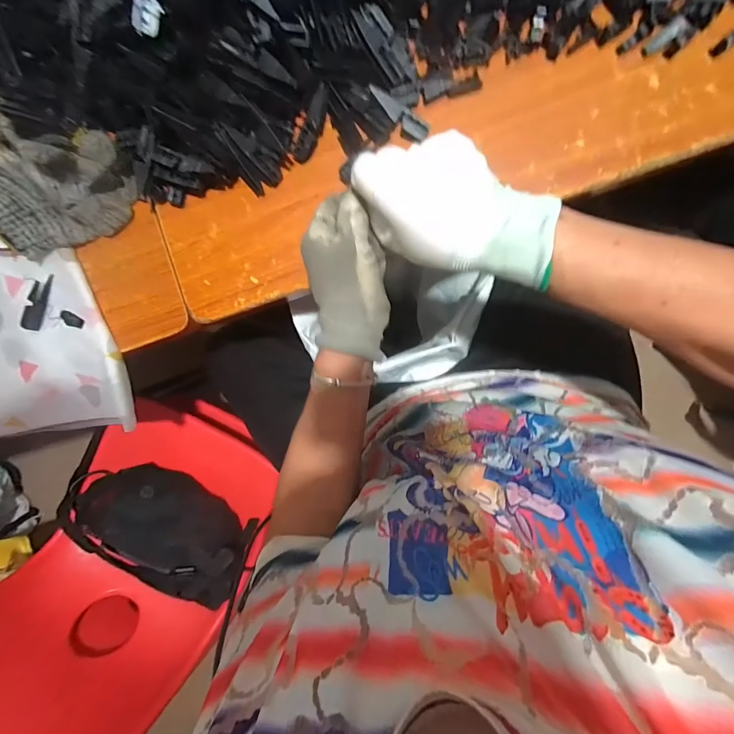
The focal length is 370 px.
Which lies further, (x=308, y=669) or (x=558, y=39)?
(x=558, y=39)

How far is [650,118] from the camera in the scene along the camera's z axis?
0.336 meters

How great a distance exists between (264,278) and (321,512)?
24.2 cm

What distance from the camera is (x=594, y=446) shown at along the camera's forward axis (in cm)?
24.5

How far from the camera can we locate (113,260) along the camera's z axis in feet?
1.373

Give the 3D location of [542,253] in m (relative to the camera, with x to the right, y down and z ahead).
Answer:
(0.112, -0.073, 0.238)

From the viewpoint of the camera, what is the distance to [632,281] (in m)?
0.225

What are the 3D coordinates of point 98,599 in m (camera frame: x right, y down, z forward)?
(-0.441, 0.382, 0.612)

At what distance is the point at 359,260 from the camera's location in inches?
10.98

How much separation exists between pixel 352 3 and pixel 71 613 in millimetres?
863

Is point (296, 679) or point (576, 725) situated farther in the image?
point (296, 679)

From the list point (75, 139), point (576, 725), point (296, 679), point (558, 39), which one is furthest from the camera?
point (75, 139)

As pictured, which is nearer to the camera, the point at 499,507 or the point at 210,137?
the point at 499,507

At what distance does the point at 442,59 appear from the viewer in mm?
354

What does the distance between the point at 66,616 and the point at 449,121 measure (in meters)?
0.848

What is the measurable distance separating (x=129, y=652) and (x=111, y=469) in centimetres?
28.4

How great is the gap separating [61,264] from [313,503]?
1.268 ft

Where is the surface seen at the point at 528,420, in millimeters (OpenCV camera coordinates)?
(130, 43, 301)

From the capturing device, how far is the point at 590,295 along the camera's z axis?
0.240 meters

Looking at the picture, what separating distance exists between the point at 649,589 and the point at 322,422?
0.232m

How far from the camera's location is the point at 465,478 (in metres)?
0.265

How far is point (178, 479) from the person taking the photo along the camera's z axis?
598mm

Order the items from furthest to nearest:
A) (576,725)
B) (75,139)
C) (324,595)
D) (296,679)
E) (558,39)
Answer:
(75,139) > (558,39) > (324,595) > (296,679) > (576,725)
